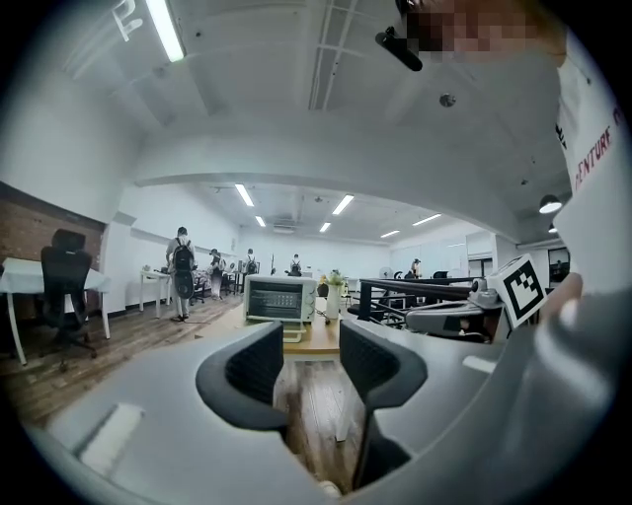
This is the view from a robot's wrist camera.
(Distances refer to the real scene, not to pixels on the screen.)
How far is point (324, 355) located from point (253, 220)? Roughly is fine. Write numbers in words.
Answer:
Four hundred ninety-seven centimetres
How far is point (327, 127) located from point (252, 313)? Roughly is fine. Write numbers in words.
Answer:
Two hundred thirty-two centimetres
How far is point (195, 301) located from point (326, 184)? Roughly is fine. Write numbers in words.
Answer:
Four hundred centimetres
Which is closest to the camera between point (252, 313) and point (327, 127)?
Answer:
Point (252, 313)
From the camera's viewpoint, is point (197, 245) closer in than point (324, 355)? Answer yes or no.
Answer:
No
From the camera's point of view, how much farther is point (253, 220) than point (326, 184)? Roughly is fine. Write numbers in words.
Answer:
Three hundred two centimetres
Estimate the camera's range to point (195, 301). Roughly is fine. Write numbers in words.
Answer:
Three hundred three centimetres
